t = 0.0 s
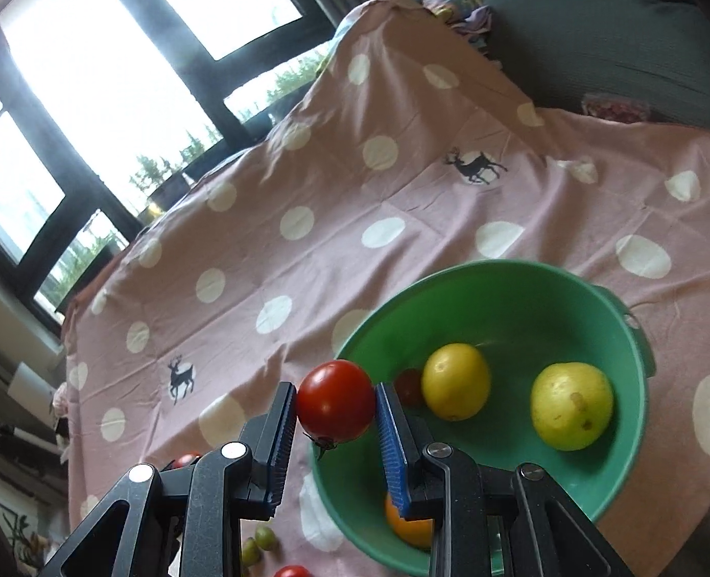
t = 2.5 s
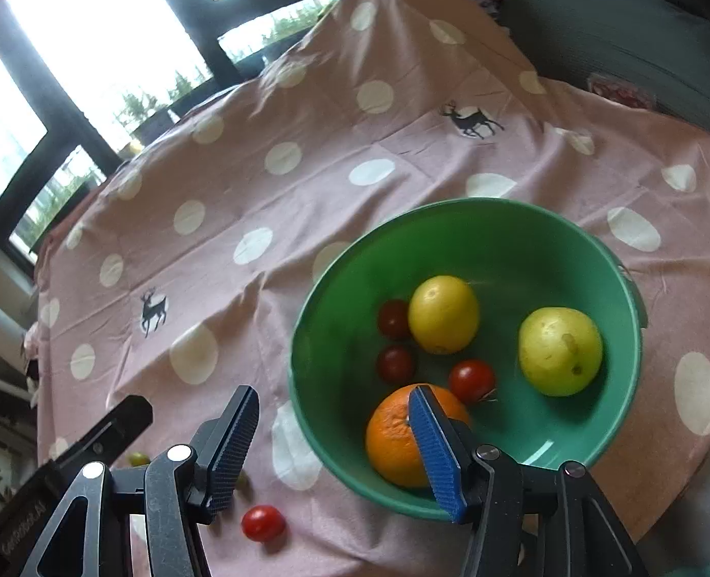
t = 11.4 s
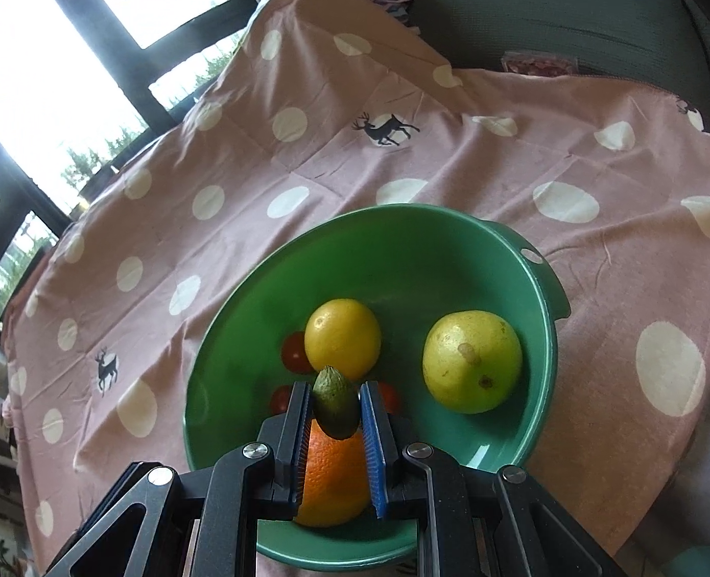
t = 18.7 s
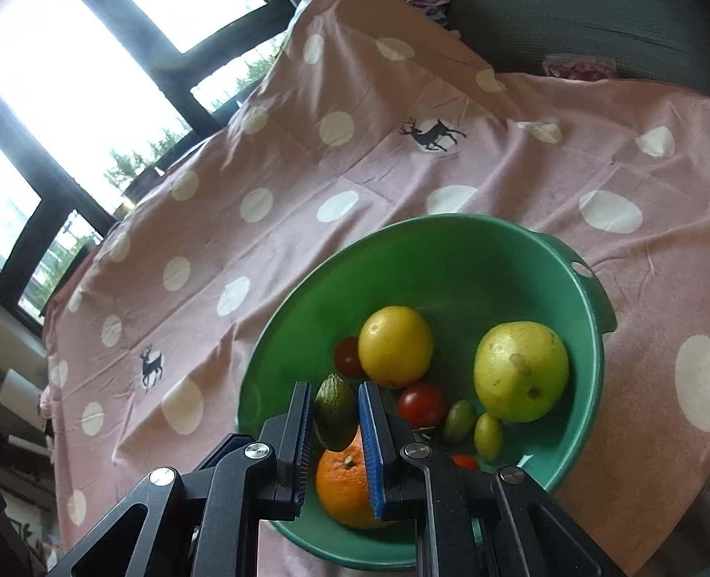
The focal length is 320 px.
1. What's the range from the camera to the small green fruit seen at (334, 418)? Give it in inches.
4.5 in.
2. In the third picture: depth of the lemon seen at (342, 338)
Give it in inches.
7.5 in.
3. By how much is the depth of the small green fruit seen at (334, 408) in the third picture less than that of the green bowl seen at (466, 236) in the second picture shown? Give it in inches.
4.6 in.
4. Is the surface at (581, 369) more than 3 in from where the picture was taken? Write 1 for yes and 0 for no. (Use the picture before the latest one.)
1
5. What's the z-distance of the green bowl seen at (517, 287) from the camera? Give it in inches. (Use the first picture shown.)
8.2 in.
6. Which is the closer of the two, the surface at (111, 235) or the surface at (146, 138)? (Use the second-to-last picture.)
The surface at (111, 235).
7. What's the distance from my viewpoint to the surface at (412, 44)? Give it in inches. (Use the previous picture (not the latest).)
17.6 in.
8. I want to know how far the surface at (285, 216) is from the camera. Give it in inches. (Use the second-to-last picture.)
15.9 in.
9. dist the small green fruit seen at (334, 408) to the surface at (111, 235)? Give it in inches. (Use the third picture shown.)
24.4 in.
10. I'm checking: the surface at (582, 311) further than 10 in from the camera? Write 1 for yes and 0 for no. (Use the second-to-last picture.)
0
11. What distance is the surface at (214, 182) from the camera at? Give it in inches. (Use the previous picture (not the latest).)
20.2 in.
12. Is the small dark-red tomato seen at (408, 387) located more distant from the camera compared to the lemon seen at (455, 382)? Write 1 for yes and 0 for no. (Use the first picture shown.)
1
